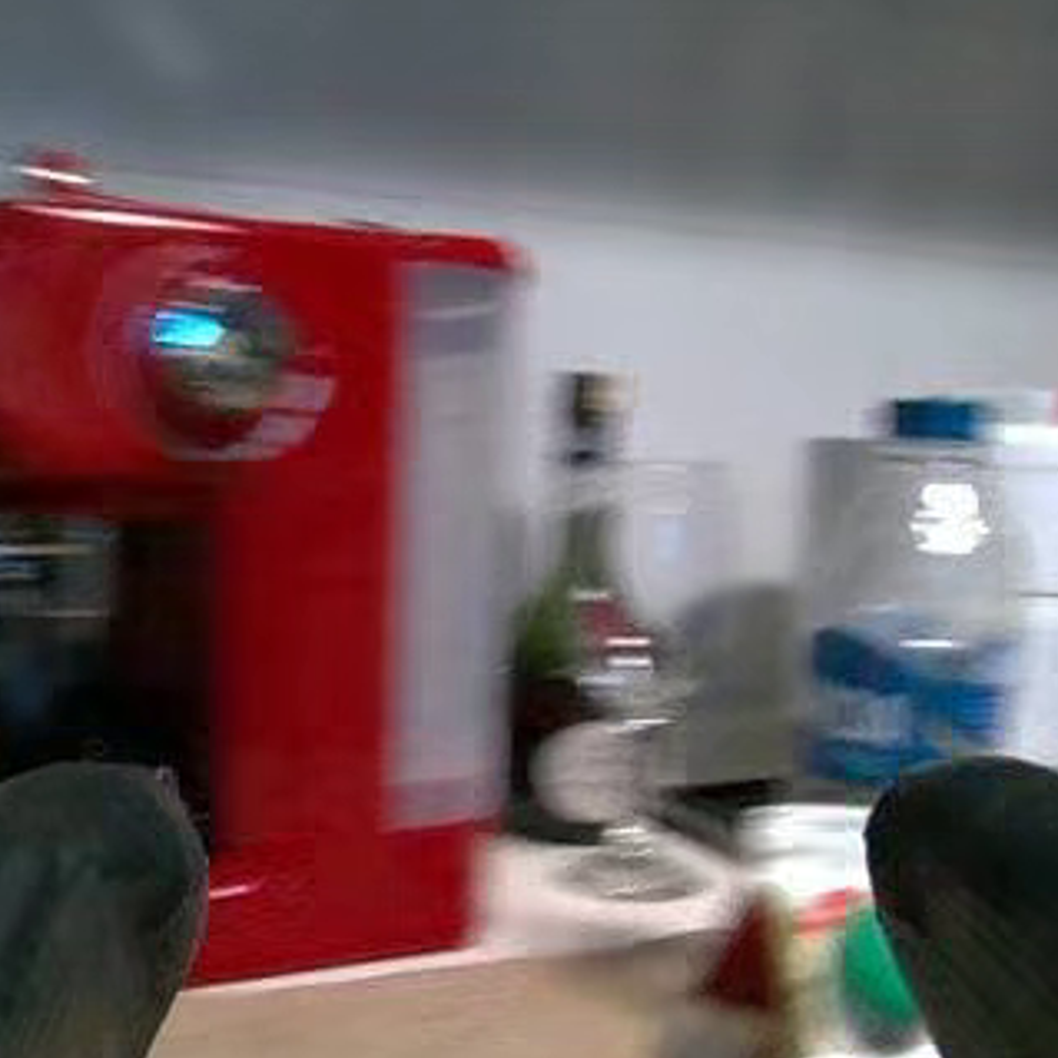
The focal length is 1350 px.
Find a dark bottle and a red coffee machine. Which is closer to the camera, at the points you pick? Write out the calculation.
Dark bottle: pixel (565, 747), depth ≈ 65.8 cm
Red coffee machine: pixel (203, 432), depth ≈ 45.7 cm
Depths: 45.7 < 65.8
Closer to the camera: red coffee machine
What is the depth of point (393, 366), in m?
0.484
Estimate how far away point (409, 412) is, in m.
0.490
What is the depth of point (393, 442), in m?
0.489
